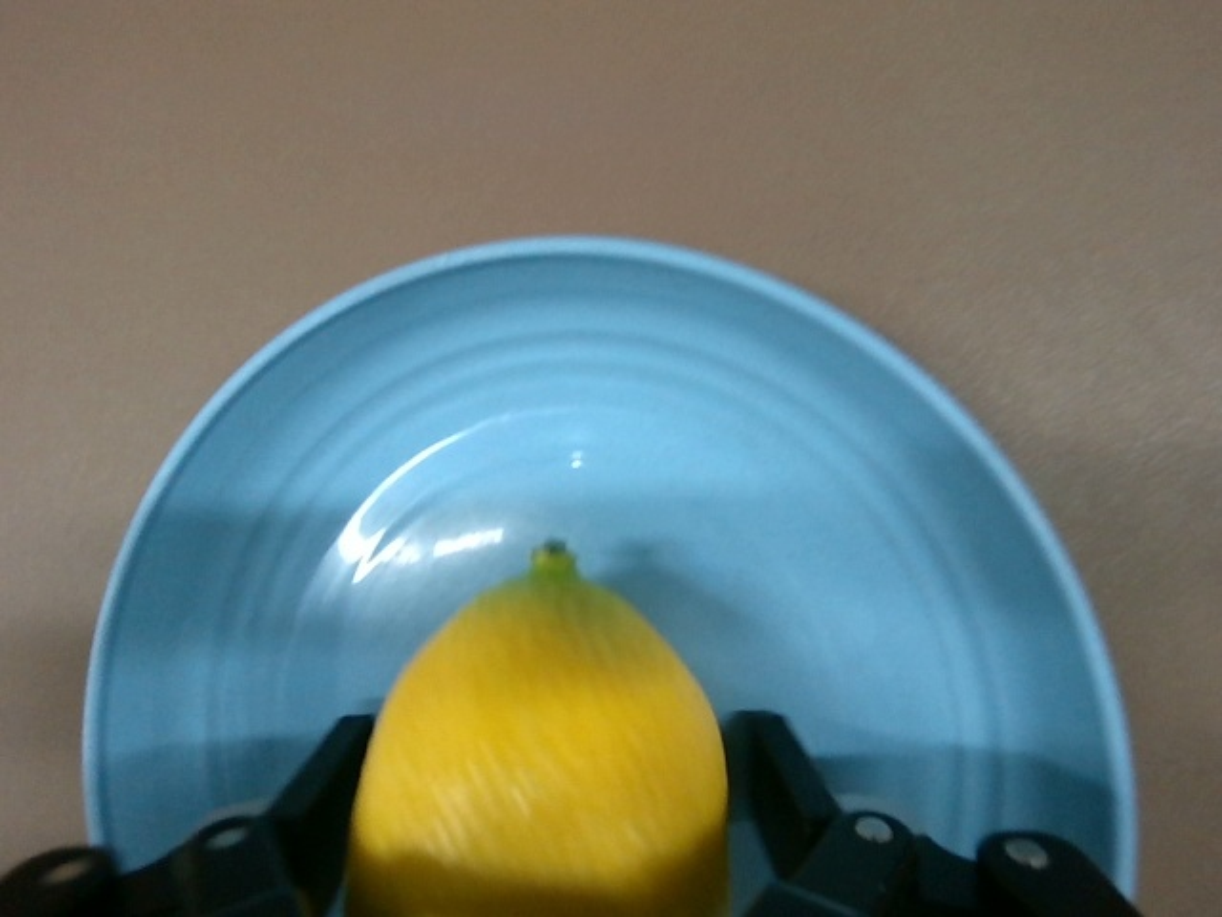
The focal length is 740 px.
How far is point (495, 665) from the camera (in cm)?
11.5
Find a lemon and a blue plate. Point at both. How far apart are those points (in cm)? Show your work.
Lemon: at (545, 772), depth ≈ 10.5 cm
Blue plate: at (663, 409), depth ≈ 14.8 cm
Offset across the image ≈ 5.8 cm
Depth offset = 14.8 - 10.5 = 4.3 cm
Total distance = √(offset across the image² + depth offset²) = √(5.8² + 4.3²) = 7.2 cm
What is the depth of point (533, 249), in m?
0.13
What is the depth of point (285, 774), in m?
0.16
